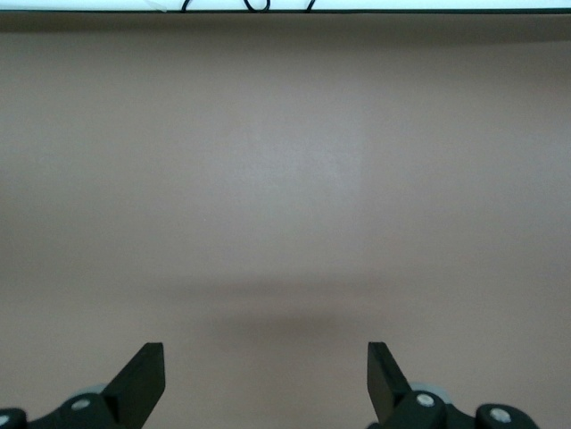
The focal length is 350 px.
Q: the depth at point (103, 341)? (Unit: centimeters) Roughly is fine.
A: 61 centimeters
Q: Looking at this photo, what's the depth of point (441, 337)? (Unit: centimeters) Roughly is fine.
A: 61 centimeters
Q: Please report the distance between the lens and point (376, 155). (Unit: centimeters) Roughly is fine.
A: 61 centimeters
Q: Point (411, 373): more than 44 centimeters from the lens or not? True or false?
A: true
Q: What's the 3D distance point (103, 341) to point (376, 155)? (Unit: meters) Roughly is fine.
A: 0.59 meters
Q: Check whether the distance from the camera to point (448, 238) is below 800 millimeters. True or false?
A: true
